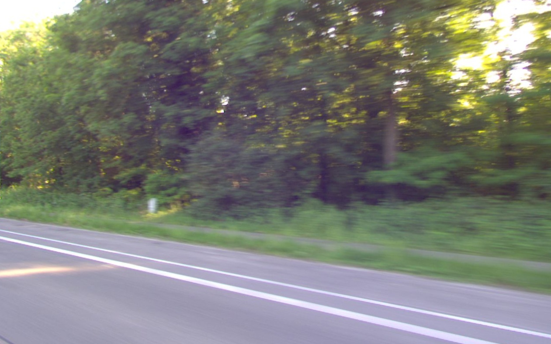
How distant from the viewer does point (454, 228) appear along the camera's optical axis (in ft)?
39.1

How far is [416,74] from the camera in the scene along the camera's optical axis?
44.1 feet

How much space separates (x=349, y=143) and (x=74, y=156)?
62.7 feet

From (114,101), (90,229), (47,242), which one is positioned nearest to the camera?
(47,242)

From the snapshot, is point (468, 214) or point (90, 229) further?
point (90, 229)

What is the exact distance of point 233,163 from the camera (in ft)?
57.4

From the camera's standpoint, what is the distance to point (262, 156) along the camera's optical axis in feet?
52.4

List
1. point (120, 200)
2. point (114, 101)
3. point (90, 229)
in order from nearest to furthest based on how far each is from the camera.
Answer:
point (90, 229), point (114, 101), point (120, 200)

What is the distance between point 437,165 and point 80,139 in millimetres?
18329

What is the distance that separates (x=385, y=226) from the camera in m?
12.7

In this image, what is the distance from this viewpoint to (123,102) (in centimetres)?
1926

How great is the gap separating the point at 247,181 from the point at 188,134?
5768 millimetres

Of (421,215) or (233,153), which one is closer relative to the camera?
(421,215)

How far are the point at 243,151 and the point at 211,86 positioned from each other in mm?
3367

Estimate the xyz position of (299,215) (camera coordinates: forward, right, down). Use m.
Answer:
(15.37, 0.82, 1.46)

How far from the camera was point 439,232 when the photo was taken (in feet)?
38.7

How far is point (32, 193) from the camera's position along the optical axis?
1134 inches

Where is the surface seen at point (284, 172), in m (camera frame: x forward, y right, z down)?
(16.40, 0.31, 0.02)

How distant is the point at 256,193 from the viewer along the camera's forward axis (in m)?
16.6

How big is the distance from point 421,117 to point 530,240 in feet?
20.7

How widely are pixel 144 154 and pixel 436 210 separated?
15166 mm

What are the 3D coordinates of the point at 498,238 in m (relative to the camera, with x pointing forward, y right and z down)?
(10.51, 5.19, 1.50)

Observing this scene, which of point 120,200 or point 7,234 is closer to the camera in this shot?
point 7,234
